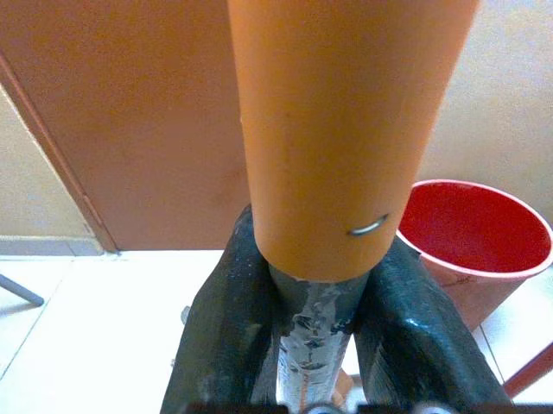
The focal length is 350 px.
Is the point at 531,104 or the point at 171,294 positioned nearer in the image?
the point at 531,104

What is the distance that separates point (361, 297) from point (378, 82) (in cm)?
4.3

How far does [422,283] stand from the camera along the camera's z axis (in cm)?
6.4

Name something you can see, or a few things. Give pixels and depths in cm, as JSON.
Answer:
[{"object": "shaft", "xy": [311, 345], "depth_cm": 7.9}]

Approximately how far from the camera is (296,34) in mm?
45

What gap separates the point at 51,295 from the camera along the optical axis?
37.35 inches

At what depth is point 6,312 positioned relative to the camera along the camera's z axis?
3.015ft

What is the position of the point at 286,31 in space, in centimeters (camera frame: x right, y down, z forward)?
(0.1, -2.3, 4.5)

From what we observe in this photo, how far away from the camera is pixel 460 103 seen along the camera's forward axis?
2.268ft

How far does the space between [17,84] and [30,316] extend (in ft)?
1.91

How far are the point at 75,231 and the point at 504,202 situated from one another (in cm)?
109.7

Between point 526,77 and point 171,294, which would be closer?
point 526,77

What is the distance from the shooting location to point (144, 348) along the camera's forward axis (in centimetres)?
83.2

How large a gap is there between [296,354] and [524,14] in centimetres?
72.9

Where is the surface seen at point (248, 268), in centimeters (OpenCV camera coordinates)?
(-0.6, 1.1, 6.6)

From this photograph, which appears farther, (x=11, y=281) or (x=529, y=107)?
(x=11, y=281)

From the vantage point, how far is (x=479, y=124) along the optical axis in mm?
722

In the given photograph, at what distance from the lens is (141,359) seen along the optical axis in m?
0.81
